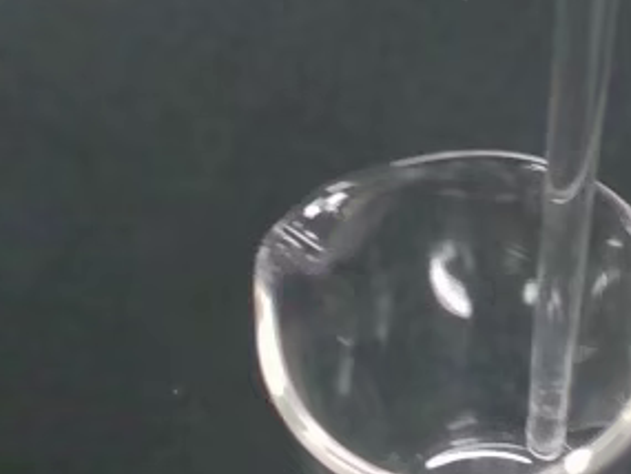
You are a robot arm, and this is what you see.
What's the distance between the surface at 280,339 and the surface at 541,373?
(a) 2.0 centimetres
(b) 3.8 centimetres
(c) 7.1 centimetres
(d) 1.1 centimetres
(c)
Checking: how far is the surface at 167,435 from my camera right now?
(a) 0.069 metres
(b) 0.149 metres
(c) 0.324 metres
(c)
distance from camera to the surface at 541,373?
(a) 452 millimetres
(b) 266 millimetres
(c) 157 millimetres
(b)
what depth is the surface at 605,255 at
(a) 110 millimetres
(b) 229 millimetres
(b)
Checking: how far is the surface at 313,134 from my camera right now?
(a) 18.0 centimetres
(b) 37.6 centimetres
(b)
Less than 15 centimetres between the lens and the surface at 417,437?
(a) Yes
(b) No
(b)
